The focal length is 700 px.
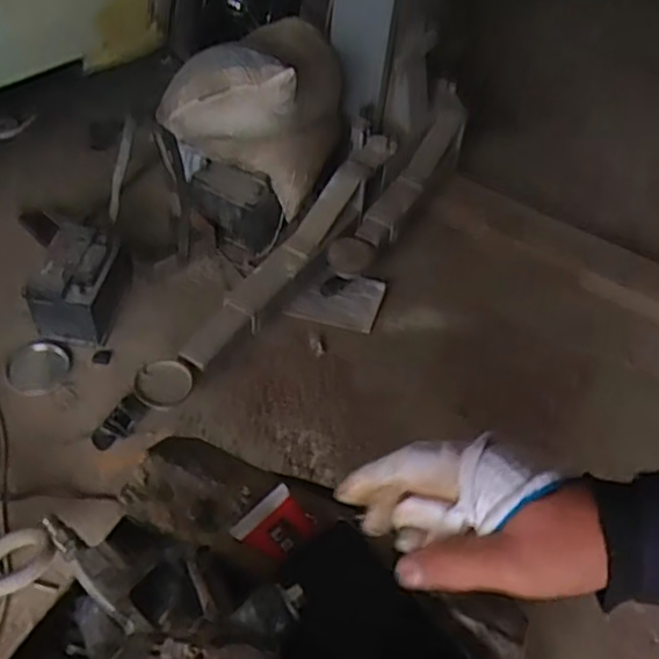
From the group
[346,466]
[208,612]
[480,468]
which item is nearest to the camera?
[480,468]

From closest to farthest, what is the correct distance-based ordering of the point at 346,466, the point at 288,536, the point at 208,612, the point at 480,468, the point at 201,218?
the point at 480,468
the point at 208,612
the point at 288,536
the point at 346,466
the point at 201,218

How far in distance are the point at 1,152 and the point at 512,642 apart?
2.215 metres

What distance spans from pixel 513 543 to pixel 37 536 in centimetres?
121.2

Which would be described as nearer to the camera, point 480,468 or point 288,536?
point 480,468

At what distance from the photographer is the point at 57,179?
2169mm

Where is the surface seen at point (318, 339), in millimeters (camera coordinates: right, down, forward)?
(-28, 25, 1794)

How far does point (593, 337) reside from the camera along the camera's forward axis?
183.4cm

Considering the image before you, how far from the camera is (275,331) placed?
172.5cm

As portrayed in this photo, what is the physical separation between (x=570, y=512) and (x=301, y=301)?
1.459m

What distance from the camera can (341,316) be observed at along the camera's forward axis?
6.136ft

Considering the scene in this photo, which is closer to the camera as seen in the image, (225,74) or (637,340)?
(225,74)

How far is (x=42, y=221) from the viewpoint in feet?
6.539

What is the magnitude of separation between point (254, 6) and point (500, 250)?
1.300m

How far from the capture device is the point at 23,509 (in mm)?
1449

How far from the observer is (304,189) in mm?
1947

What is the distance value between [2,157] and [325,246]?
110.7 cm

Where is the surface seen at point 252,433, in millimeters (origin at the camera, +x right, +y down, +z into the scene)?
(-175, 235, 1595)

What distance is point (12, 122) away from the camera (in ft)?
7.386

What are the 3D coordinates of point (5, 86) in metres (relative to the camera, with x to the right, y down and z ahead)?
(-0.987, -0.740, 2.144)

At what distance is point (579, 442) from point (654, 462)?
0.792 feet

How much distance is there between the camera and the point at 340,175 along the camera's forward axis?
1.982 metres

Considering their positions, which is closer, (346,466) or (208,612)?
(208,612)
